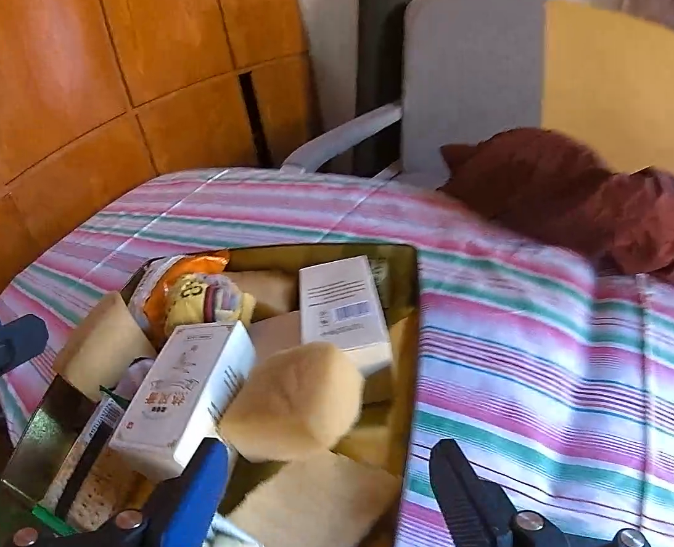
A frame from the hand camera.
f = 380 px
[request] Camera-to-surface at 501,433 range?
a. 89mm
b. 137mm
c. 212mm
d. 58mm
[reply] c
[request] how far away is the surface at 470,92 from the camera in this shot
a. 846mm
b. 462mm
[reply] a
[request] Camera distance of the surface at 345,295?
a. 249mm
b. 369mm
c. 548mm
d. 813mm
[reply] a
